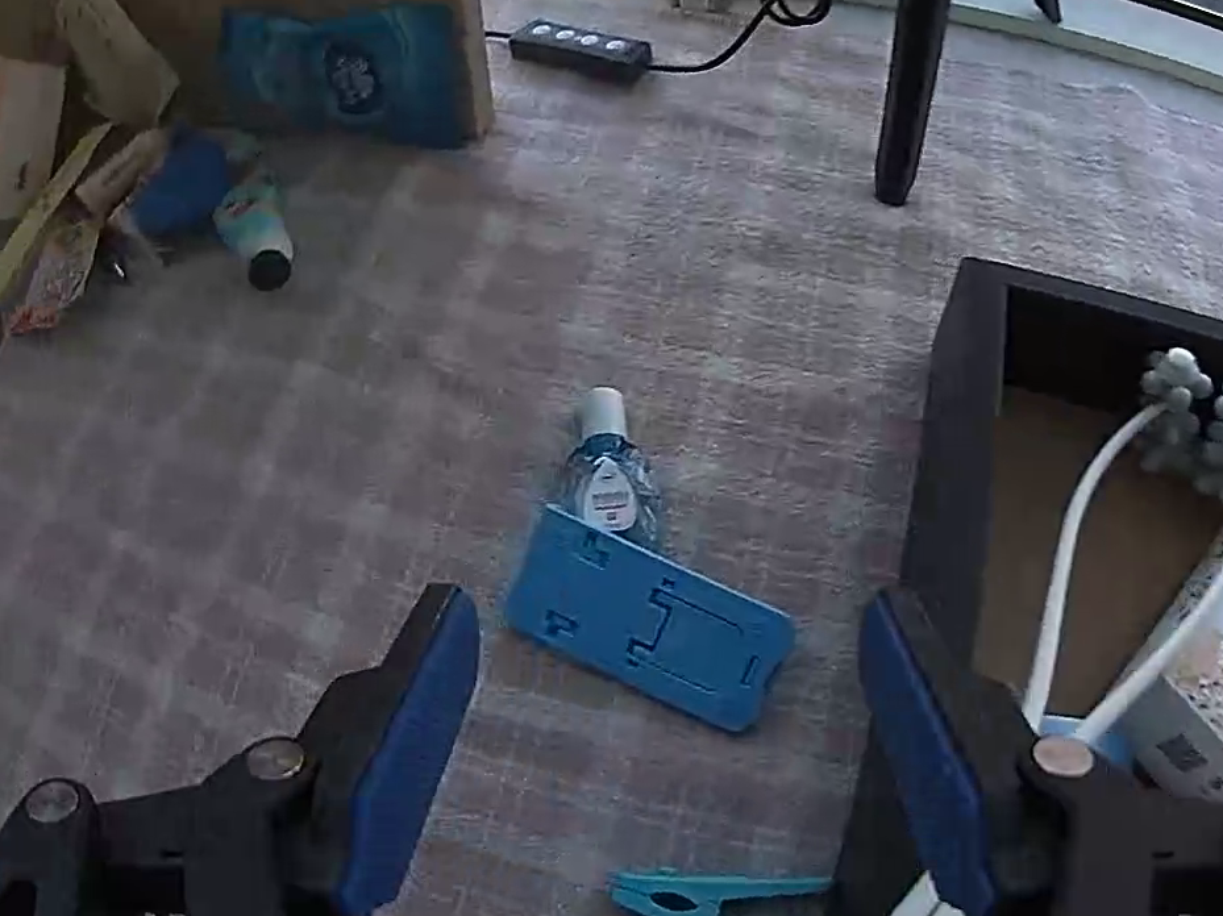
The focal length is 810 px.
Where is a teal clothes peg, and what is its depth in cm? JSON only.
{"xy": [689, 904], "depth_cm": 17.6}
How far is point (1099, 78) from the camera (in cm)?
34.3
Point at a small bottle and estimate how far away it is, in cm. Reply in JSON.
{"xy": [608, 488], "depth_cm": 22.7}
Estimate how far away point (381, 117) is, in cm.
32.0
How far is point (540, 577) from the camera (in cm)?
21.8
